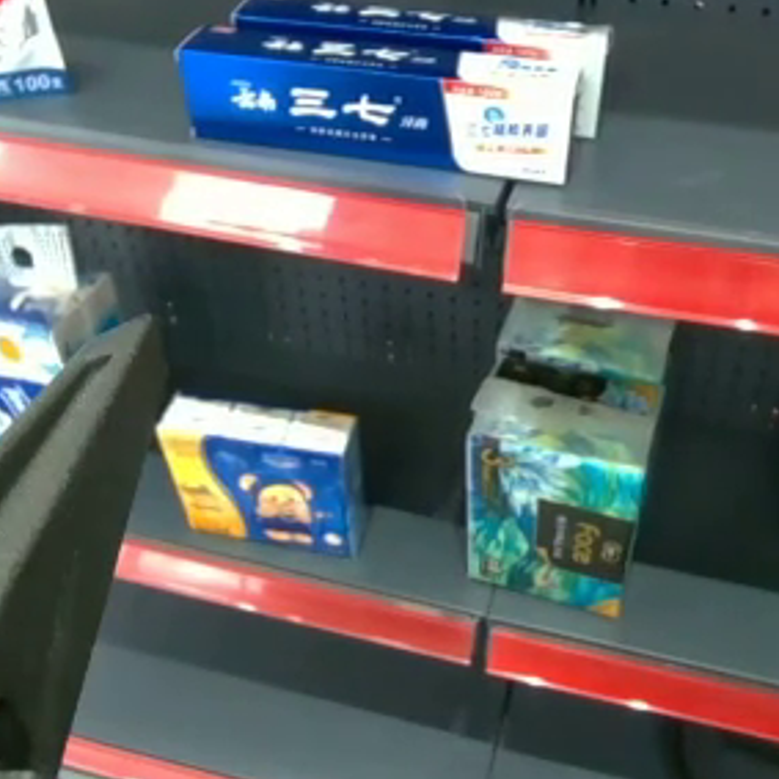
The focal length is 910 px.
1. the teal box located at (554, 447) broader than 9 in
No.
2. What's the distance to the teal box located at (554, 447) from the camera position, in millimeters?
649
